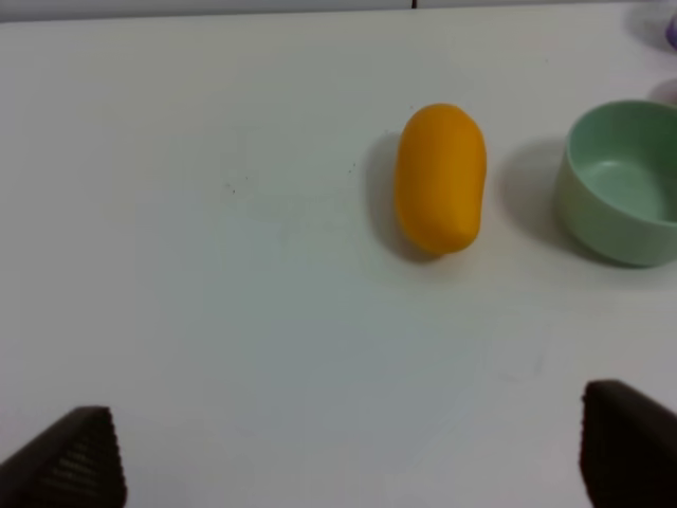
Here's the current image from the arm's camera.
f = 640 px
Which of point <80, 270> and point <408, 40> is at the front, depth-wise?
Point <80, 270>.
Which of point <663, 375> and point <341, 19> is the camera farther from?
Point <341, 19>.
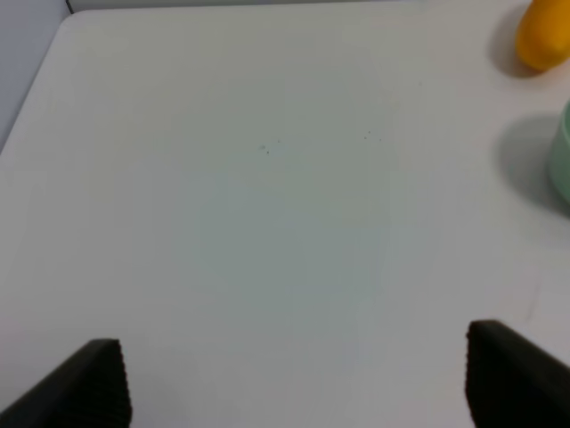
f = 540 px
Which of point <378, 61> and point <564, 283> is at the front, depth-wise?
Point <564, 283>.
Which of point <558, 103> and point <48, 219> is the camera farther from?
Point <558, 103>.
